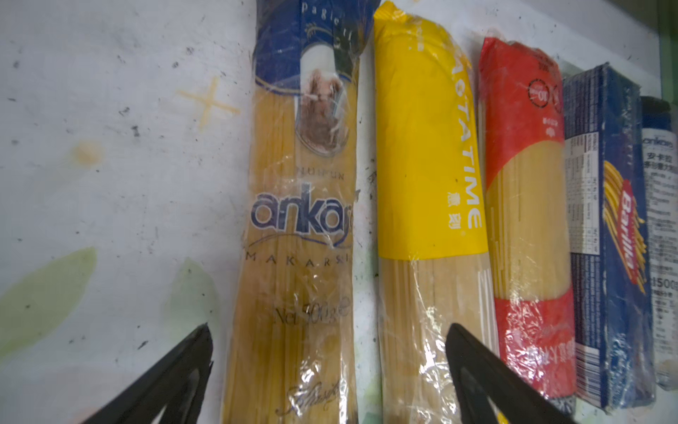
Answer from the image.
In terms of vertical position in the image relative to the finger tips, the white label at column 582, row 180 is further up.
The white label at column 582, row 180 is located 26 centimeters from the end effector's fingertips.
